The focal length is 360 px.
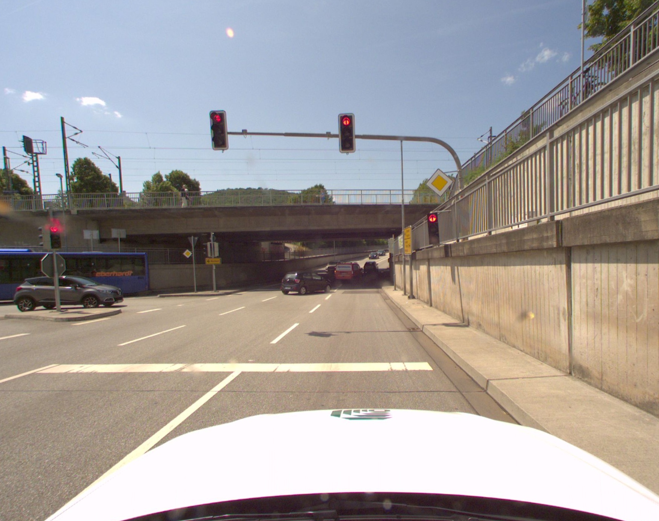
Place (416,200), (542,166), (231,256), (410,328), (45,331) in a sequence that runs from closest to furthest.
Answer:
1. (542,166)
2. (410,328)
3. (45,331)
4. (416,200)
5. (231,256)

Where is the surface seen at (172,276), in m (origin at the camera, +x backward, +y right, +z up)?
(-30.95, -12.79, -1.34)

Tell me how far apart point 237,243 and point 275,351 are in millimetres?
40854

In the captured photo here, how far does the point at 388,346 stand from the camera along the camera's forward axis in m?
7.22

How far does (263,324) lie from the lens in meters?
10.9

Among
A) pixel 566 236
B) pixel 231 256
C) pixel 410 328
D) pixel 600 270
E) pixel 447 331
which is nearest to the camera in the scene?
pixel 600 270

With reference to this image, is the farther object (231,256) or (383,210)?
(231,256)

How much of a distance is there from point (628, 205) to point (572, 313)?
1.63m

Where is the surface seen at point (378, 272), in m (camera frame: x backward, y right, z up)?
(-50.41, 6.99, -1.69)

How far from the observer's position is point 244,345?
7.75m

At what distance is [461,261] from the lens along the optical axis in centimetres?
902

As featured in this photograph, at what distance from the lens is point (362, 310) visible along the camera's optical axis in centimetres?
1398

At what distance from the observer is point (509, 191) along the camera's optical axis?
6.19 m

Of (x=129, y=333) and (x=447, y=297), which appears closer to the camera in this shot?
(x=129, y=333)

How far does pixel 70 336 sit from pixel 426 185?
9.93 m

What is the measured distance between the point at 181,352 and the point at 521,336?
610cm

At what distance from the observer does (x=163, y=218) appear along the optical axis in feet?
99.8

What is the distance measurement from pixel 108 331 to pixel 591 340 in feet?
35.7

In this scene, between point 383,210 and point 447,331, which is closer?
point 447,331

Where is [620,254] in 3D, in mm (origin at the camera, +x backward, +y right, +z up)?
(-3448, 2928, 58)

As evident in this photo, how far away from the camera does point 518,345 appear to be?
5891mm

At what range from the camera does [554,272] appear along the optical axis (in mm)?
4611

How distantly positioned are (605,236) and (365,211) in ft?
89.8
